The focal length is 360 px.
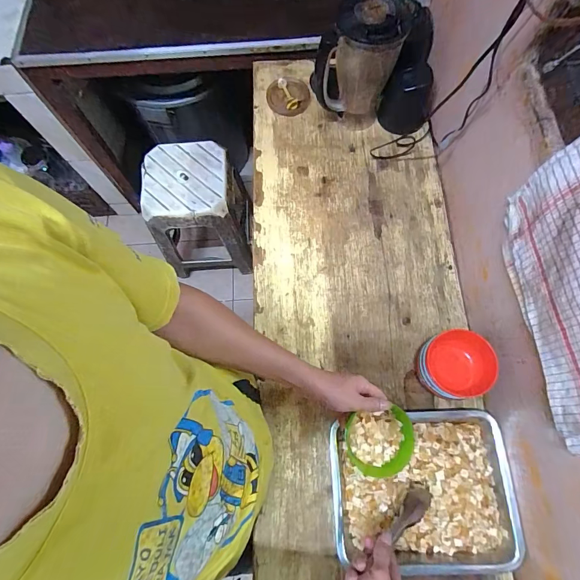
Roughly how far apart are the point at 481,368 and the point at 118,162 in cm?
145.5

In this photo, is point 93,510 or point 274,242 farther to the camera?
point 274,242

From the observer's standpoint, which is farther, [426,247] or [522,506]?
[426,247]

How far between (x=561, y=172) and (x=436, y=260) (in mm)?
339

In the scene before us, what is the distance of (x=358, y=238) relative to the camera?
0.822 m

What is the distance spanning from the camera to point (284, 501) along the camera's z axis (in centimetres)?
65.9

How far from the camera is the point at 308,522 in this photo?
0.647 metres

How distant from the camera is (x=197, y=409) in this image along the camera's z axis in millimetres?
360

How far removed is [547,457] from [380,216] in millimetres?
543

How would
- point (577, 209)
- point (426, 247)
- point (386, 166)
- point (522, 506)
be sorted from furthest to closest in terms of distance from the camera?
1. point (386, 166)
2. point (426, 247)
3. point (522, 506)
4. point (577, 209)

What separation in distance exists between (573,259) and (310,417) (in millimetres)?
492

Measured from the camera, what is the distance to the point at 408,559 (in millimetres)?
599

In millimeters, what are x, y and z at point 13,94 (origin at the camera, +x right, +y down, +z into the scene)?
(-862, -610, 1130)

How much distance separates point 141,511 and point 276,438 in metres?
0.455

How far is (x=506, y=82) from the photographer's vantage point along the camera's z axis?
0.581m

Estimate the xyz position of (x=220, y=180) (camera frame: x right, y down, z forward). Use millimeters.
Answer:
(-240, -378, 1245)

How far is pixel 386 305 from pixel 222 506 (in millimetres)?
517

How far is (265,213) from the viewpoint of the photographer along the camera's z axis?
85.3 cm

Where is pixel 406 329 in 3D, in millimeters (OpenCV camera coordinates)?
(241, 81, 750)

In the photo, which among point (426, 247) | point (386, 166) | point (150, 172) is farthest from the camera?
point (150, 172)

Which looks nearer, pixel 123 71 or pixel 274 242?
pixel 274 242

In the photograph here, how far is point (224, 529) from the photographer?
37.4cm

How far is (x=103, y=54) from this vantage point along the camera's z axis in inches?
39.75
